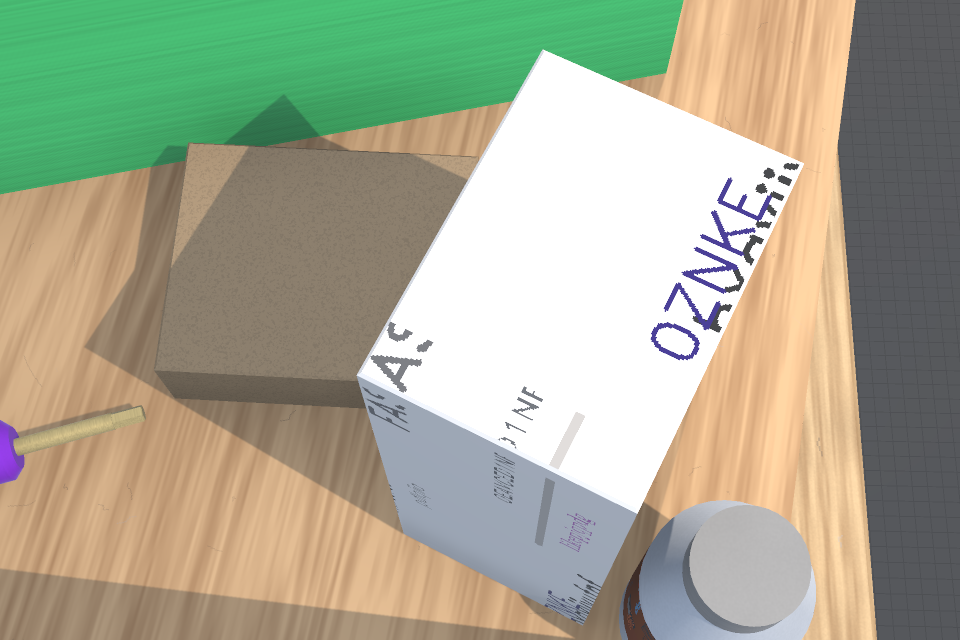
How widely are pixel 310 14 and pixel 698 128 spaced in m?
0.16

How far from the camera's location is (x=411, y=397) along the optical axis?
0.902 feet

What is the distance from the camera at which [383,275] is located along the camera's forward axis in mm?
431

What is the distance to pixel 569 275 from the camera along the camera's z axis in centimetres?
28.4

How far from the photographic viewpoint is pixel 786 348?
1.492 ft

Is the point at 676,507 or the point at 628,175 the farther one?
the point at 676,507

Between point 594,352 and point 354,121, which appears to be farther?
point 354,121

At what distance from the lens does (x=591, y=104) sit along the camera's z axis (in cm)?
29.8

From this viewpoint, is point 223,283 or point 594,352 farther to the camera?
point 223,283

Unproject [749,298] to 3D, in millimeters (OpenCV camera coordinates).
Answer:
(93, -7, 461)

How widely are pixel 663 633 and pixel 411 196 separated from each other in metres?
0.17

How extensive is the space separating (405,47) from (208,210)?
0.08 meters

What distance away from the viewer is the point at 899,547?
49.25 inches

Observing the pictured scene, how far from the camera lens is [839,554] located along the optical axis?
430 millimetres

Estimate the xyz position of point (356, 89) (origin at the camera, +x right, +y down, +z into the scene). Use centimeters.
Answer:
(-4.3, -7.9, 45.9)

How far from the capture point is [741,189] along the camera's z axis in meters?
0.29

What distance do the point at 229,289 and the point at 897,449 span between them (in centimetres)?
99.0
